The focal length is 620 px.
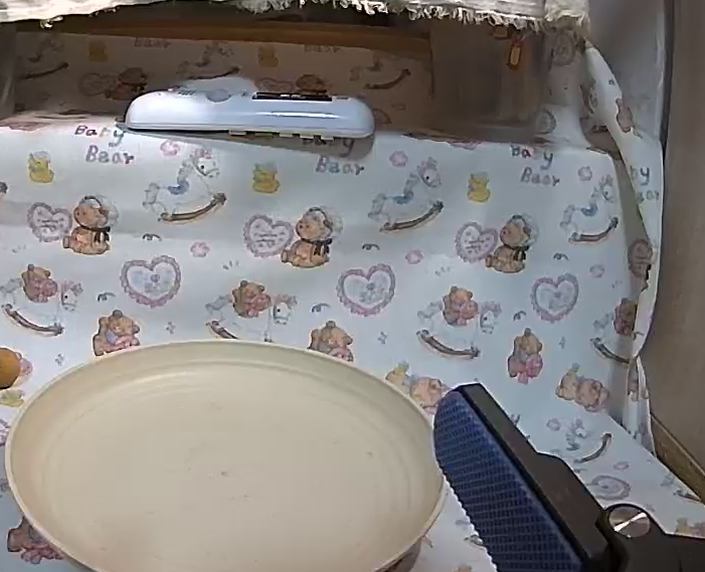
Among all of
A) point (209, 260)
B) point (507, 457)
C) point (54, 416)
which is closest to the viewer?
point (507, 457)

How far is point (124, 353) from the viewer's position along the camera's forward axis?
32.0cm

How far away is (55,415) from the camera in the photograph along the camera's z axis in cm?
27.0

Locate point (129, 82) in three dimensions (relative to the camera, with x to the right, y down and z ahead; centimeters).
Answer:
(-15.8, -14.7, 40.8)

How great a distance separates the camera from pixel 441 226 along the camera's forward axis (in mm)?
378

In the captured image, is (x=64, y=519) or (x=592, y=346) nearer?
(x=64, y=519)

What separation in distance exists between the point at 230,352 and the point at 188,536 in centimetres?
13.5

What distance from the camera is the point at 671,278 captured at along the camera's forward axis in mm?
366

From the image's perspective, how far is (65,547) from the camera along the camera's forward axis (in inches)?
7.23

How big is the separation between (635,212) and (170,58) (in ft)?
1.16

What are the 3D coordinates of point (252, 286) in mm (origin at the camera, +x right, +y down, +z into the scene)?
(-60, 0, 367)

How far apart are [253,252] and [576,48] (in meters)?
0.27

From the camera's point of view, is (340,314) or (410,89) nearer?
(340,314)

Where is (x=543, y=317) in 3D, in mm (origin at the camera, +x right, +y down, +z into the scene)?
(130, 23, 402)

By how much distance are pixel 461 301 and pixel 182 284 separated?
0.17 metres

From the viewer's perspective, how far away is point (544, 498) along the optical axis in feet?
0.27

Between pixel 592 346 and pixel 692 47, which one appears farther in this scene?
pixel 592 346

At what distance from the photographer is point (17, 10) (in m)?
0.24

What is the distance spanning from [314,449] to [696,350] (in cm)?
24.0

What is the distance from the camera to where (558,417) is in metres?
0.40

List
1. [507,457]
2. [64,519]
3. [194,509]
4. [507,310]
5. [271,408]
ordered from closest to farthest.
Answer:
[507,457] → [64,519] → [194,509] → [271,408] → [507,310]

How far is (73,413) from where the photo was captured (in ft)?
0.92

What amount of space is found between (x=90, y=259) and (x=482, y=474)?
1.008 feet
